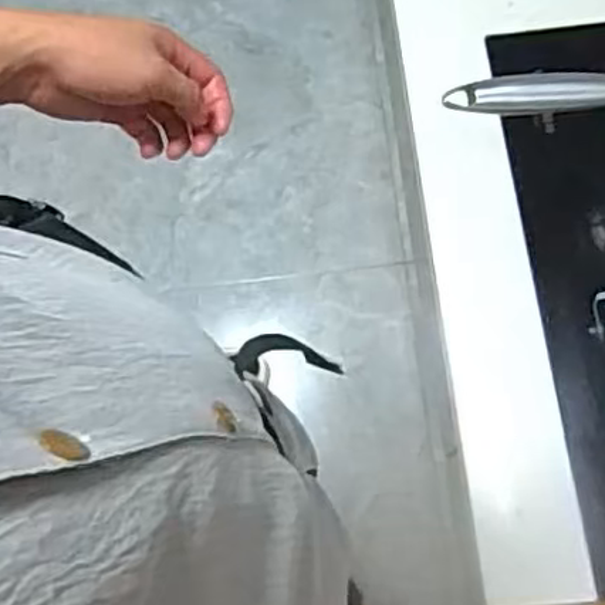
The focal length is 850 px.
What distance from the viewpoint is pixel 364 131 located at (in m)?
1.882

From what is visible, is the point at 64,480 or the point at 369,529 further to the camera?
the point at 369,529

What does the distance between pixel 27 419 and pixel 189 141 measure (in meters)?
0.375

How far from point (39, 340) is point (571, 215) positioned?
66.5 cm

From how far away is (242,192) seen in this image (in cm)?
188.8

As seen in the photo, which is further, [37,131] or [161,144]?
[37,131]

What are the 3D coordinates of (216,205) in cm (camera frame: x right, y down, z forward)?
(-18.5, -21.5, 188.4)

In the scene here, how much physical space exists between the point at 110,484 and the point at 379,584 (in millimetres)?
1485

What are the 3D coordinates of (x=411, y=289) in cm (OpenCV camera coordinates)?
(22.9, -2.9, 177.4)

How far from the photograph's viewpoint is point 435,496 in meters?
1.625

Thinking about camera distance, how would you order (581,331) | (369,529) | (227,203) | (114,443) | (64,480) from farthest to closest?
1. (227,203)
2. (369,529)
3. (581,331)
4. (114,443)
5. (64,480)

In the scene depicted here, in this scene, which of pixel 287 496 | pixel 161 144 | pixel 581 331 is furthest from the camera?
pixel 581 331

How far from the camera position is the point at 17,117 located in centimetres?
187.1

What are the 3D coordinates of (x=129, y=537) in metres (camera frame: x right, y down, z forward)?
(-0.057, 0.078, 0.299)

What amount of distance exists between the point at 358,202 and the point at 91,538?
1602 mm

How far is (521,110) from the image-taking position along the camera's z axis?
643 mm

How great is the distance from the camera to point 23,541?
25.9 cm

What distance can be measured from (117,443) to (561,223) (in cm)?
65.9

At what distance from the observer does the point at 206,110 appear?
0.626 metres

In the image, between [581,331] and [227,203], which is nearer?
[581,331]

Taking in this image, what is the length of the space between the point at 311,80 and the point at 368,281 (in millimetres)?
516

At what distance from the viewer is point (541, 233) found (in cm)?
87.2

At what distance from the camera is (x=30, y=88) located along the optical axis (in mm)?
563
